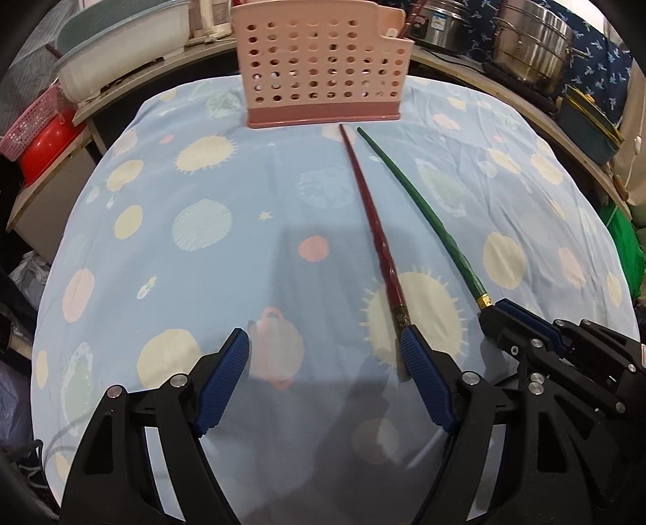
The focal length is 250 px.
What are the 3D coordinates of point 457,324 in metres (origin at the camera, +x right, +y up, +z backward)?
(0.081, -0.038, -0.133)

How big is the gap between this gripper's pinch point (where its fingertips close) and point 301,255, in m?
0.048

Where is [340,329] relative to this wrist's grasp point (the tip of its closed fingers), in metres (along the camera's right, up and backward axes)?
(0.009, -0.002, 0.000)

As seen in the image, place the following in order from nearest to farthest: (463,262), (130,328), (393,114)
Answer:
(130,328)
(463,262)
(393,114)

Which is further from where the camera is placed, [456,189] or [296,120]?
[296,120]

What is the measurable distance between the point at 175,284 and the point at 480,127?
407 millimetres

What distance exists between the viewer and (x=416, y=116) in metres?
0.268

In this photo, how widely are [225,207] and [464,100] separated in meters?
0.416

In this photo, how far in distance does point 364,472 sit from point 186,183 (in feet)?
0.810

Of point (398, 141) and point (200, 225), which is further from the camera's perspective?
point (398, 141)

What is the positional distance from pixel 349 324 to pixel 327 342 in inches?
0.61

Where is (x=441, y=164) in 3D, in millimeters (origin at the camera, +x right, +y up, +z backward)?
(116, 96, -212)

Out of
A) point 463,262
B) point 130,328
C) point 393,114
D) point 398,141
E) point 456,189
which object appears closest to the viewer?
point 130,328

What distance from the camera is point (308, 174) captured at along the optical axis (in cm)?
19.5

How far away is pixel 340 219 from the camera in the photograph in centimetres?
17.1

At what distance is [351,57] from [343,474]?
32.5 cm

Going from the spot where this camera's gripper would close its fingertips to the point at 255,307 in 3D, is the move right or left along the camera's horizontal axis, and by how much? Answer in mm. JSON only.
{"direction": "left", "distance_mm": 38}

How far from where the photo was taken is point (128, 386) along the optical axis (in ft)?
0.331

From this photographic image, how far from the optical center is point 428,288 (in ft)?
0.475

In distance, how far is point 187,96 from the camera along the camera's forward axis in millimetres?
299

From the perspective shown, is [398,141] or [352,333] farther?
[398,141]

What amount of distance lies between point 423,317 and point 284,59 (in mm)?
252

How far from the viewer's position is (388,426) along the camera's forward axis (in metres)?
0.102

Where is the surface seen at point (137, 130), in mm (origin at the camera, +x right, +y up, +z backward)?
(-275, 195, -251)

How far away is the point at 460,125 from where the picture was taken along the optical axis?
26.5 centimetres

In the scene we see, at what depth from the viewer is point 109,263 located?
0.473 feet

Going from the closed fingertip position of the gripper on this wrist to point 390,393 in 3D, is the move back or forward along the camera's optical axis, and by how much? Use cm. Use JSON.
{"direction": "back", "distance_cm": 1.8}
